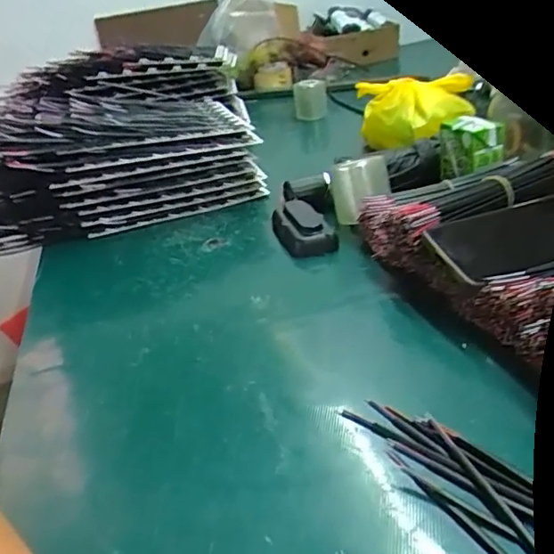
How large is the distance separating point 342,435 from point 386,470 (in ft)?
0.13

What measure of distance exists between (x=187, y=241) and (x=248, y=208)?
107 mm

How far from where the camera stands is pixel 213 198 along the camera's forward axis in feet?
2.35

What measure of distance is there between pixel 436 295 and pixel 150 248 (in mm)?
323

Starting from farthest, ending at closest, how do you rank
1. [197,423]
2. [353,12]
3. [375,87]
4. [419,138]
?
[353,12], [375,87], [419,138], [197,423]

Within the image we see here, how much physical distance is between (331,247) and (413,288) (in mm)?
100

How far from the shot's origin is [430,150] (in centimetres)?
65.4

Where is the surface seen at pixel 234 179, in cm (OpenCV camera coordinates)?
(-5.4, -12.4, 71.3)

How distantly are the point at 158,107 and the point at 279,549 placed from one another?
0.63m

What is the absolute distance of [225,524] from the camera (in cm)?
31.0

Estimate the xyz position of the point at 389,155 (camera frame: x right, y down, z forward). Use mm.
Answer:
(132, -142, 658)

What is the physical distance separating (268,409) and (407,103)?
0.47 metres

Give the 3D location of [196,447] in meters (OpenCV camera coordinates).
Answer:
(-0.052, 0.111, 0.366)

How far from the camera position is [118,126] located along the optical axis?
0.69 meters

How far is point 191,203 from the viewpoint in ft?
2.33

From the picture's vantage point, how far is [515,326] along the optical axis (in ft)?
1.28

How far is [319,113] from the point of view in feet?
3.23

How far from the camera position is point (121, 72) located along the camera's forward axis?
0.88 meters

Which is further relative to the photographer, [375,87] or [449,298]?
[375,87]

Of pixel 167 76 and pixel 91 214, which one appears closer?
pixel 91 214

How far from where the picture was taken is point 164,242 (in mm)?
651

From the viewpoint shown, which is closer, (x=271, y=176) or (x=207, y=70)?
(x=207, y=70)

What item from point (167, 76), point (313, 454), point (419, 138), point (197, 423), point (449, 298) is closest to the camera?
point (313, 454)
